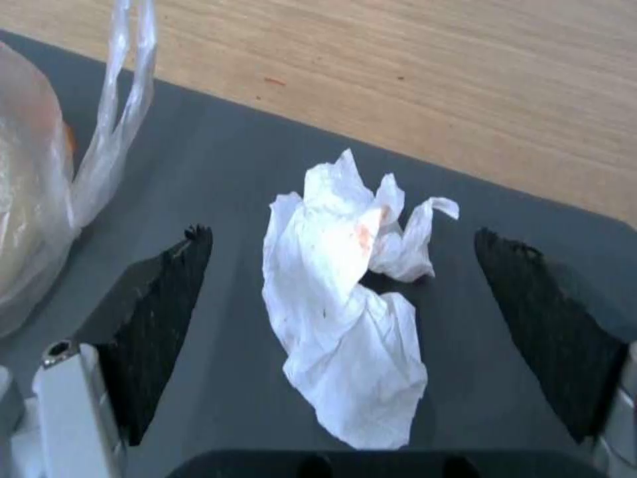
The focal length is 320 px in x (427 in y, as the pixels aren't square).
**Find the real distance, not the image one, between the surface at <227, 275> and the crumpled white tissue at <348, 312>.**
About 5.5 cm

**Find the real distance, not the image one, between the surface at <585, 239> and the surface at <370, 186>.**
About 11.6 cm

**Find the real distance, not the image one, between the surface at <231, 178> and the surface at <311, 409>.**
About 8.6 cm

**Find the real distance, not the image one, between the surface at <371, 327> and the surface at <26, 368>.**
About 11.9 cm

